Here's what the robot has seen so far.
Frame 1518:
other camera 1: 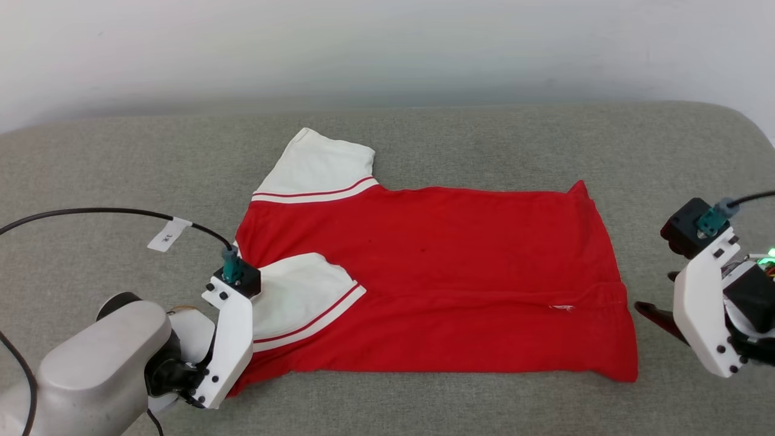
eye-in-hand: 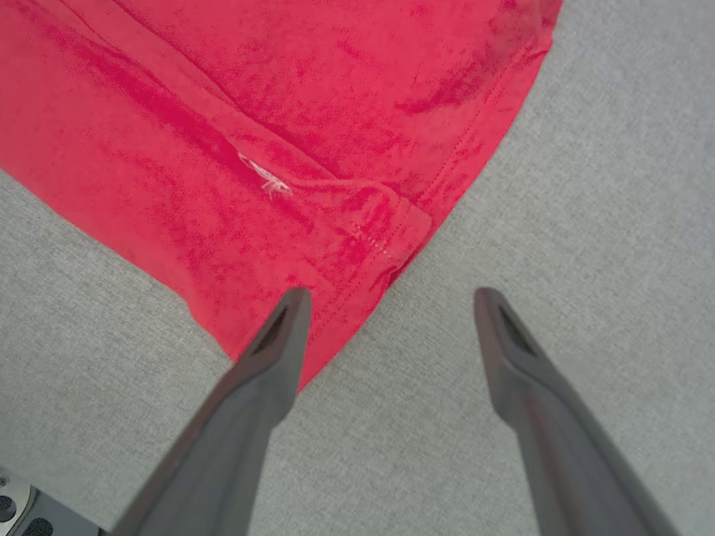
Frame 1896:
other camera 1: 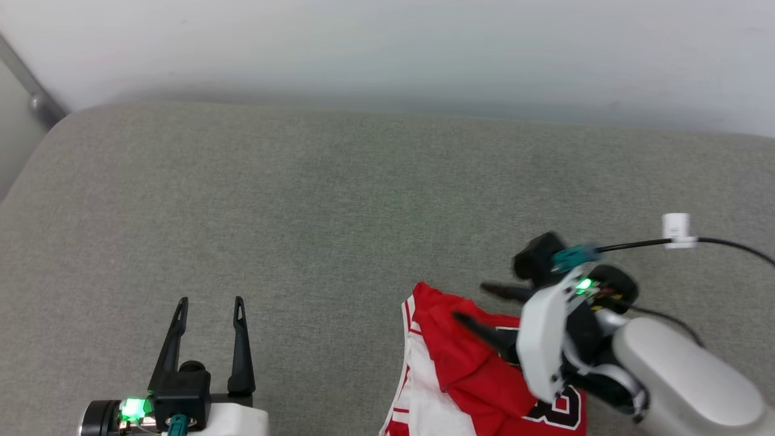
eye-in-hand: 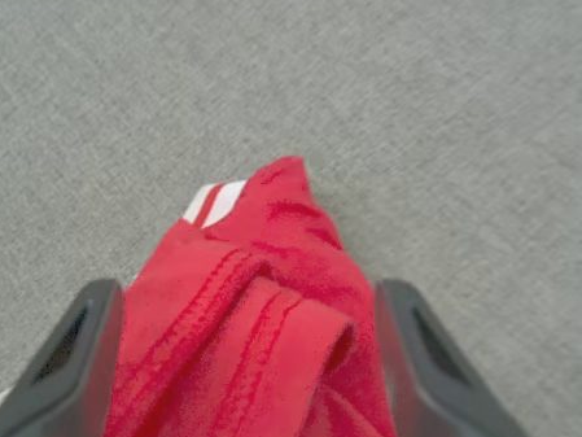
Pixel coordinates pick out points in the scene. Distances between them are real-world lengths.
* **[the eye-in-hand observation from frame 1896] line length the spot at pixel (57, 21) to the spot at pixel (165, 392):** 0.19 metres
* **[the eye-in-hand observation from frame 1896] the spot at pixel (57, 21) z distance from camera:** 0.26 metres
